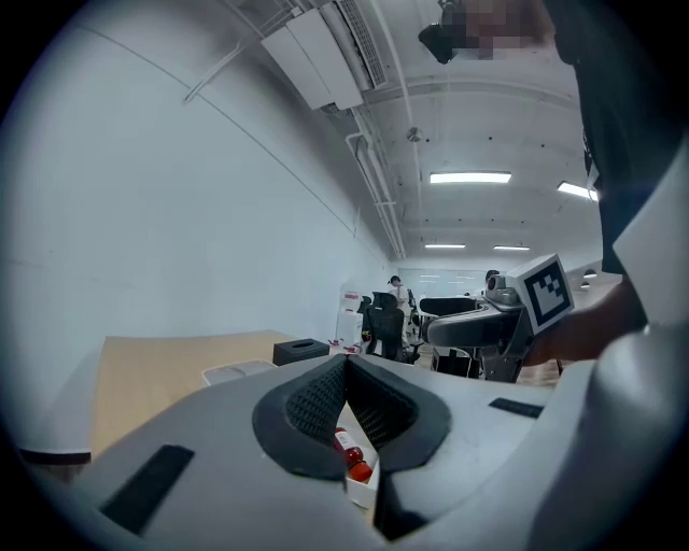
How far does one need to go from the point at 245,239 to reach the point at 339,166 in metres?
1.838

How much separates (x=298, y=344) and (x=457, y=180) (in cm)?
259.4

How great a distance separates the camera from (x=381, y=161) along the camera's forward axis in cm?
211.4

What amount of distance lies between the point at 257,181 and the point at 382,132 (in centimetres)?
221.6

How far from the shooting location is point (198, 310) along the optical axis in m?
0.708

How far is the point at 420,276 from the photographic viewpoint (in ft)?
16.534

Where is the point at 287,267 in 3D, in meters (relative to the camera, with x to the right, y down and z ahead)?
(-0.506, -0.066, 1.370)

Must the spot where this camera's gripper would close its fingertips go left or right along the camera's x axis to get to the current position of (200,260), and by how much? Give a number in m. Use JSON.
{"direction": "left", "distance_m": 0.810}

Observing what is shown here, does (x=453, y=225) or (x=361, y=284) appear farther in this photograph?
(x=453, y=225)

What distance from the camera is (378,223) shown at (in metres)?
4.115

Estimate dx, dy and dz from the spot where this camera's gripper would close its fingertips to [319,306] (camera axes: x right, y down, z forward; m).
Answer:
(-0.317, 0.307, 1.728)

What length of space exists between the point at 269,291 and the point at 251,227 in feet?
1.626

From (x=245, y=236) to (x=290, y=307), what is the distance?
71.8cm

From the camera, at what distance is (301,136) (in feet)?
4.393

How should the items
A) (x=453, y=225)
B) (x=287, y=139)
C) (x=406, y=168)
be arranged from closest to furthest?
(x=287, y=139) < (x=406, y=168) < (x=453, y=225)

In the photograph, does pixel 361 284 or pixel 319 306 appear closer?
pixel 319 306

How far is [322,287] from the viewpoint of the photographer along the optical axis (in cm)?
188.6

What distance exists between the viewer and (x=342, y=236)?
231.5 cm

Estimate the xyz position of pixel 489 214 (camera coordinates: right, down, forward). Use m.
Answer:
(3.989, -1.685, 3.500)

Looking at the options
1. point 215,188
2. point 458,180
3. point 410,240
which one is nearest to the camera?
point 215,188

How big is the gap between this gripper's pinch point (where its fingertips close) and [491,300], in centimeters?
17.6

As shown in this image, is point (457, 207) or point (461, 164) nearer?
point (461, 164)

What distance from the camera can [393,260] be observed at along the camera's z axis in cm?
546.4

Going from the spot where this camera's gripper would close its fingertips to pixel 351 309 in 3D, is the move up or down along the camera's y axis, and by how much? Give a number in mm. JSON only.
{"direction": "down", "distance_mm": 437}

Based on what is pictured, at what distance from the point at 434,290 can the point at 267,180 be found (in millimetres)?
5179

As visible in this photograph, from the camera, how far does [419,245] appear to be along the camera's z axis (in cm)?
522.8

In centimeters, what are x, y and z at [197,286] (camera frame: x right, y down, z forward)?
(-81.3, 6.5, 70.7)
